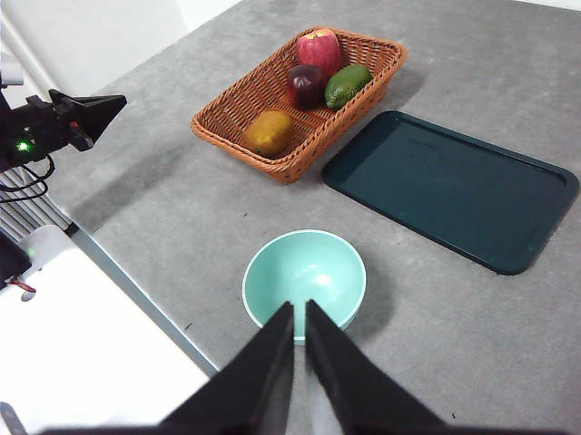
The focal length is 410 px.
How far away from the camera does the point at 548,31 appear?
0.654 meters

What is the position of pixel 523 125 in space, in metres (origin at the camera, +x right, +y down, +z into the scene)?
(0.294, -0.119, 0.536)

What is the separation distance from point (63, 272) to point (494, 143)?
57.1 centimetres

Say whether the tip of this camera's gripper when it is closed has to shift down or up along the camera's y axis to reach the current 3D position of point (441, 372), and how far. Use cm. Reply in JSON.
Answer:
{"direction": "down", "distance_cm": 11.0}

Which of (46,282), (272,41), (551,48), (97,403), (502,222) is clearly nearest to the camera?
(97,403)

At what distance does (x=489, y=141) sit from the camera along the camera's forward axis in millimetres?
529

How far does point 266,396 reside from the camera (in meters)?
0.076

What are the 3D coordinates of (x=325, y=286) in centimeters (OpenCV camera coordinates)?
(2.9, 7.5, 43.1)

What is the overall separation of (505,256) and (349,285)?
6.43 inches

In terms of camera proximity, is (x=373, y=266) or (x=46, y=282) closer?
(x=373, y=266)

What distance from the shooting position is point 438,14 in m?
0.745

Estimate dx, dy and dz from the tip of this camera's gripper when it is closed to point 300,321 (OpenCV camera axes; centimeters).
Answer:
(0.2, 7.6, 28.7)

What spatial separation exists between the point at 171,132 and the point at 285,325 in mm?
621

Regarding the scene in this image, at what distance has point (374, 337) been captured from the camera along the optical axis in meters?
0.399

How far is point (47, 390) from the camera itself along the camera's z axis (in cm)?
42.3

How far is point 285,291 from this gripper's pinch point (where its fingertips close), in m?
0.313

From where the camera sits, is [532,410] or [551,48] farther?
[551,48]

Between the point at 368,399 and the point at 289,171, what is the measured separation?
451 millimetres

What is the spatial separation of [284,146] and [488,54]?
1.190ft

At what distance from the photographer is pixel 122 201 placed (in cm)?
58.5

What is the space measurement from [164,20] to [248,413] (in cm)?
164.9

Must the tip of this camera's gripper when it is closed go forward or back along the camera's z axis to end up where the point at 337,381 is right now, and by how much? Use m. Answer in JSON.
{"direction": "back", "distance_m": 0.045}

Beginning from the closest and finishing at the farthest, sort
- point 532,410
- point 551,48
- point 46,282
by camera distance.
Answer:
1. point 532,410
2. point 46,282
3. point 551,48

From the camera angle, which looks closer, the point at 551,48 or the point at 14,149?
the point at 14,149

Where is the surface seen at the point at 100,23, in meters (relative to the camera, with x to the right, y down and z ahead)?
(-0.641, -0.629, 1.334)

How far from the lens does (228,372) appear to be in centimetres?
8.2

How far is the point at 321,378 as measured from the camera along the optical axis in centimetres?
9.0
